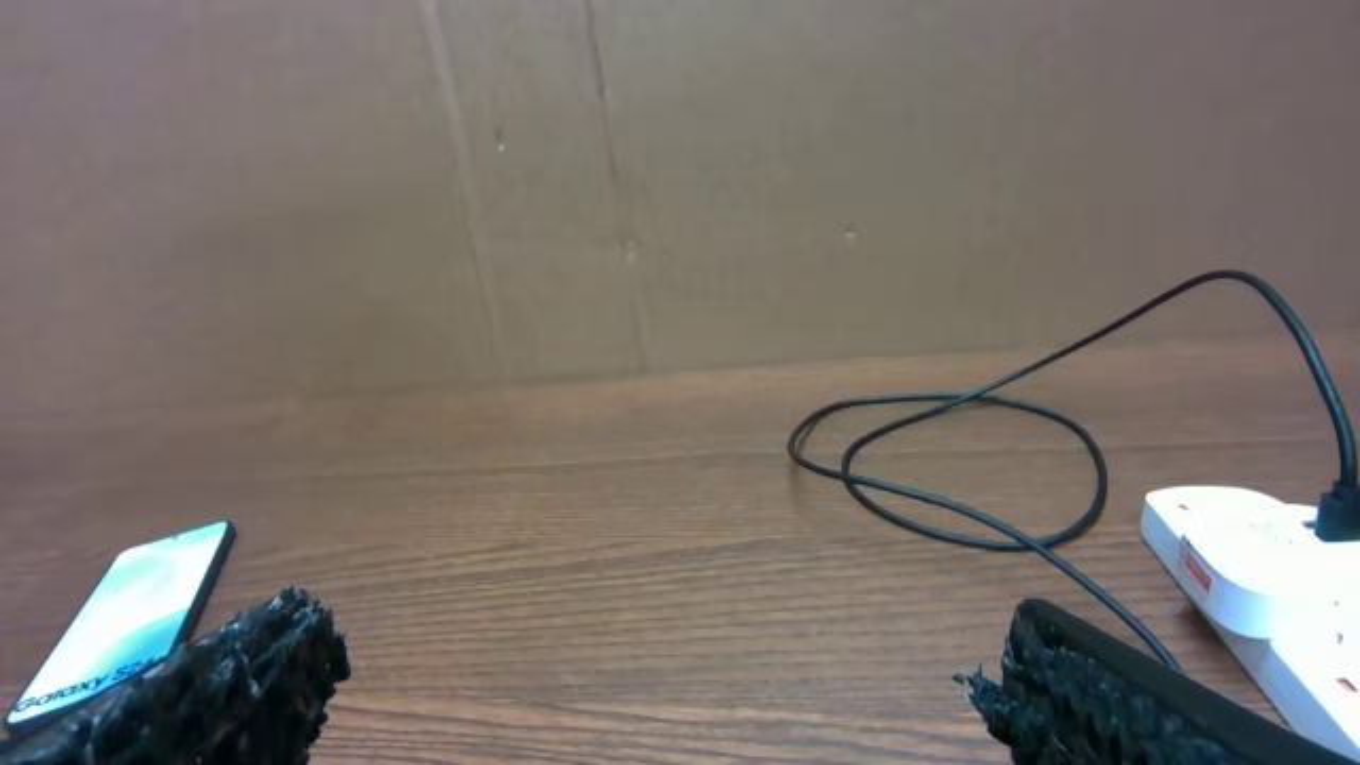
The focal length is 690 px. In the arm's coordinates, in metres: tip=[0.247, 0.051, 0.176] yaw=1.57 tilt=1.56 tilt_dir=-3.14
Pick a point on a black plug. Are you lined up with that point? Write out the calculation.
Black plug: at (1339, 506)
Going straight down, the gripper lands: below the image
Gap right in the image ≈ 0.245 m
Gap up in the image ≈ 0.153 m
Image right, in the arm's axes = (cos(yaw), sin(yaw)) = (cos(1.57), sin(1.57)) = (0.001, 1.000)
Image up, in the arm's axes = (-sin(yaw), cos(yaw)) = (-1.000, 0.001)
Move = gap right × image right + gap up × image up = 0.245 × (0.001, 1.000) + 0.153 × (-1.000, 0.001) = (-0.153, 0.245) m
New position = tip + move = (0.247, 0.051) + (-0.153, 0.245) = (0.094, 0.296) m
Length of the move = √((-0.153)² + 0.245²) = 0.289 m
Lined up (within 0.02 m)? 0.289 ≥ 0.02, so no
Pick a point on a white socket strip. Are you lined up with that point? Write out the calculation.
White socket strip: at (1267, 576)
Going straight down, the gripper lands: below the image
Gap right in the image ≈ 0.209 m
Gap up in the image ≈ 0.136 m
Image right, in the arm's axes = (cos(yaw), sin(yaw)) = (cos(1.57), sin(1.57)) = (0.001, 1.000)
Image up, in the arm's axes = (-sin(yaw), cos(yaw)) = (-1.000, 0.001)
Move = gap right × image right + gap up × image up = 0.209 × (0.001, 1.000) + 0.136 × (-1.000, 0.001) = (-0.136, 0.209) m
New position = tip + move = (0.247, 0.051) + (-0.136, 0.209) = (0.111, 0.260) m
Length of the move = √((-0.136)² + 0.209²) = 0.249 m
Lined up (within 0.02 m)? 0.249 ≥ 0.02, so no
